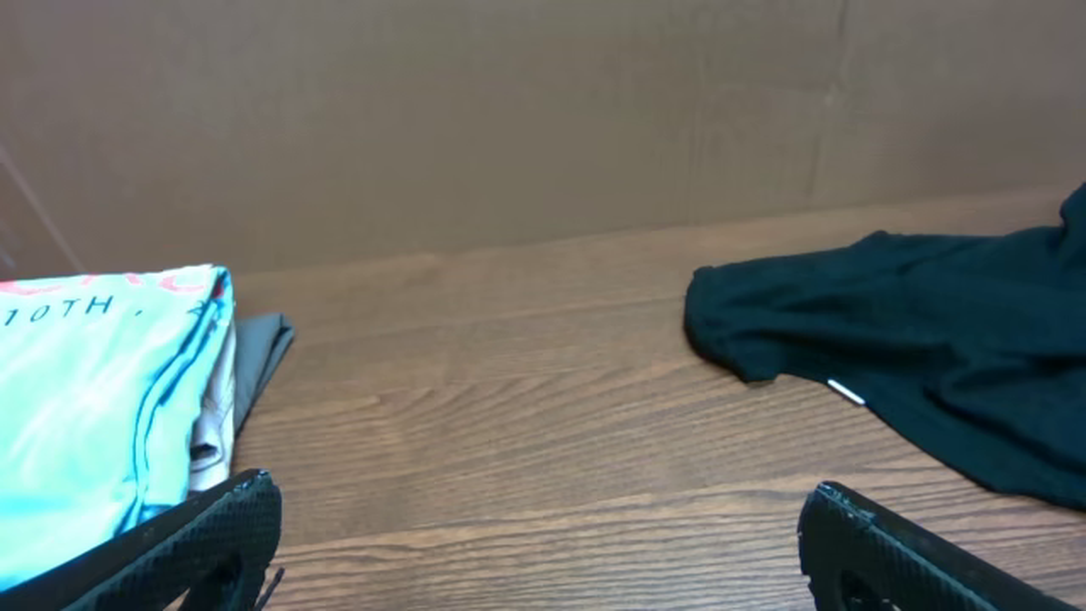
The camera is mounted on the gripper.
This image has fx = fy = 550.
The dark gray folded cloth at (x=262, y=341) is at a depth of 0.429 meters.
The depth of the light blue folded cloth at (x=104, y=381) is 0.314 meters.
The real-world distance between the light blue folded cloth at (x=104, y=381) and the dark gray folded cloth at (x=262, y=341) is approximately 0.120 meters.
